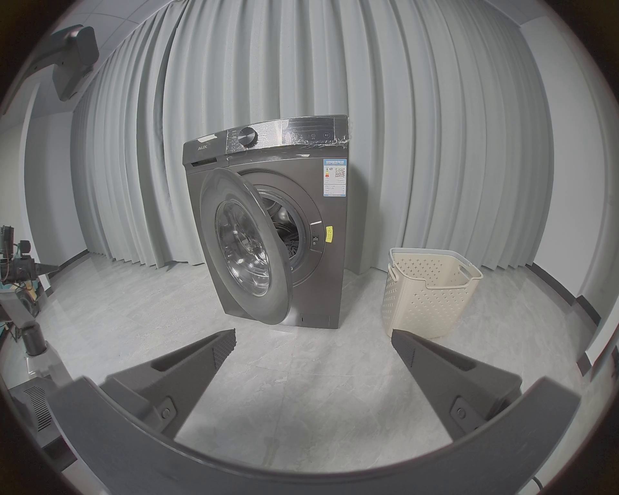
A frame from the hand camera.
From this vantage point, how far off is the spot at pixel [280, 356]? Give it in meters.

About 0.628 m.

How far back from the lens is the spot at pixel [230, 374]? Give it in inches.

About 21.0 in.

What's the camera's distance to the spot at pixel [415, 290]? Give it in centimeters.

About 53.7 cm.

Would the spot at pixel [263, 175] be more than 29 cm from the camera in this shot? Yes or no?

Yes.

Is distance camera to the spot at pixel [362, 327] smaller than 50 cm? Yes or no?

No.

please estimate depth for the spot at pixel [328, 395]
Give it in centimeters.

About 47.0 cm.

